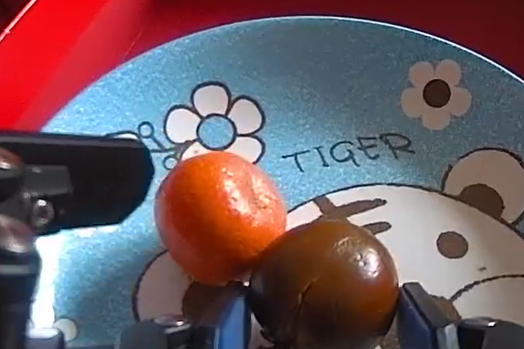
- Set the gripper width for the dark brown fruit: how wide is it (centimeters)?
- about 3.4 centimeters
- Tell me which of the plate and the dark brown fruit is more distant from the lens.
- the plate
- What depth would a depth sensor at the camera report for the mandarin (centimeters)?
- about 14.8 centimeters
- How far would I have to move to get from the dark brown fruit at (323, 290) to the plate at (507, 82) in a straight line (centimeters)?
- about 11.8 centimeters
